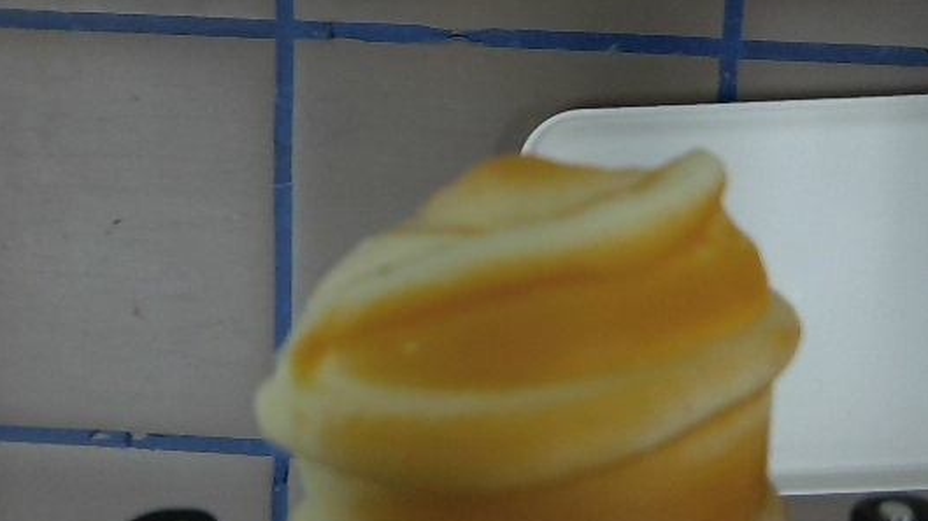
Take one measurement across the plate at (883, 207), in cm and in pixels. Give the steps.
Real size ~ 22.3 cm
Edges: (778, 102), (793, 491)
Apparent size = sqrt((793 - 778)**2 + (491 - 102)**2) = 389 px
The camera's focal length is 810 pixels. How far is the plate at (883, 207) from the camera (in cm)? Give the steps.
Depth = focal length * real size / apparent size = 810 * 22.3 / 389 = 46.4 cm
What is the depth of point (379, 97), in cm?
43.9
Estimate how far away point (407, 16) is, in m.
0.432
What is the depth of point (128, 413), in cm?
47.5
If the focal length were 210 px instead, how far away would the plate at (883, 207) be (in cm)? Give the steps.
Depth = focal length * real size / apparent size = 210 * 22.3 / 389 = 12.0 cm
